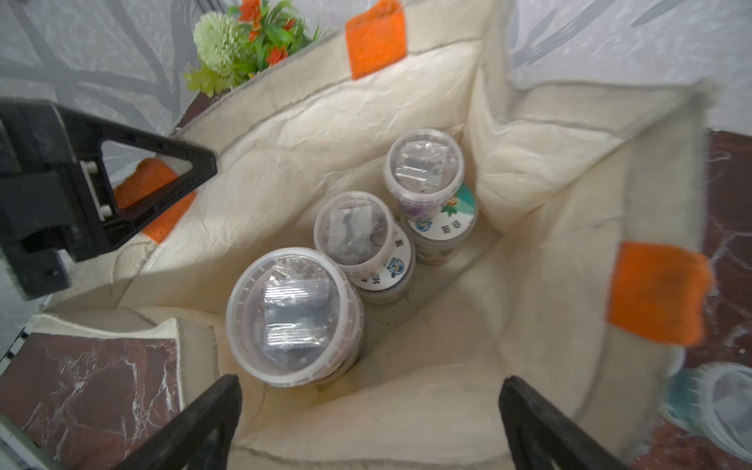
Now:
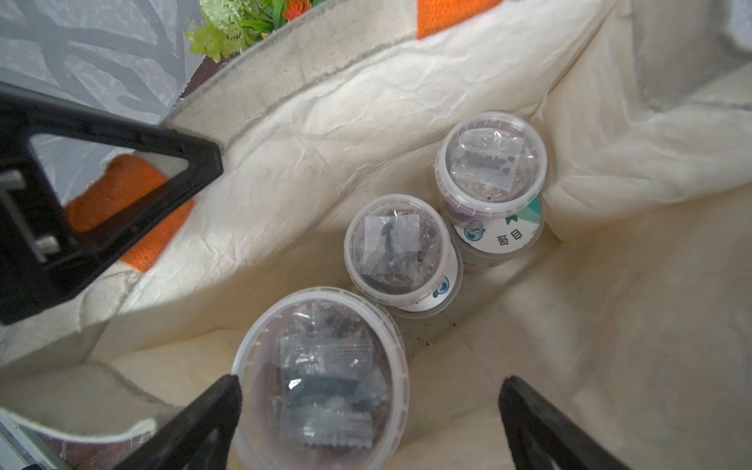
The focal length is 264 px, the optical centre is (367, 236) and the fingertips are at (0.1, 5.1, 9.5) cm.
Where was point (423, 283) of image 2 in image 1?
[374, 255]
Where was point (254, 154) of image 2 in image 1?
[240, 161]
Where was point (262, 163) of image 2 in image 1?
[246, 167]
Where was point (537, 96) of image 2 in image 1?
[457, 118]
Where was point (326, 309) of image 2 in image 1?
[296, 262]
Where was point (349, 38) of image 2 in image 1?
[305, 80]
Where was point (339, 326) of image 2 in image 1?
[305, 273]
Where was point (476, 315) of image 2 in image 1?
[434, 299]
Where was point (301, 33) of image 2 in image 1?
[271, 77]
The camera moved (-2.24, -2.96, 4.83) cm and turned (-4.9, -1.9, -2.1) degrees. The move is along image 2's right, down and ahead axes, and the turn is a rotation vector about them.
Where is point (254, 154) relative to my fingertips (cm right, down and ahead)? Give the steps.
Same point in image 1: (240, 161)
Lens distortion: small
Corrected for the turn = (240, 161) rotated by (4.9, 1.9, 2.1) degrees = (250, 133)
Shift in y = 133 - 154 = -21 px
Pixels from centre = 133 - 236 = -103 px
Depth = (focal length * move down - pixels from centre * move ahead) / shift = (264 * (-2.96) - (-103) * 4.83) / (-21) = (-781.44 - (-497.49)) / (-21) = -283.95 / (-21) = 13.5 cm
Right of the camera ≈ -5.8 cm
Down from the camera ≈ -3.9 cm
From the fingertips = (right, down, depth) - fingertips = (-5.8, -3.9, 13.5) - (0.1, 5.1, 9.5) = (-5.9, -9.0, 4.0) cm
Between the fingers? no
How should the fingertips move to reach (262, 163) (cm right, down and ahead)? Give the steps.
Same point in image 1: (246, 167)
Lens distortion: small, but non-square pixels can throw off triangulation
Depth by eye ≈ 15.0 cm
Right of the camera ≈ -6.0 cm
Down from the camera ≈ -3.9 cm
From the fingertips = (right, down, depth) - fingertips = (-6.0, -3.9, 15.0) - (0.1, 5.1, 9.5) = (-6.1, -9.0, 5.5) cm
Between the fingers? no
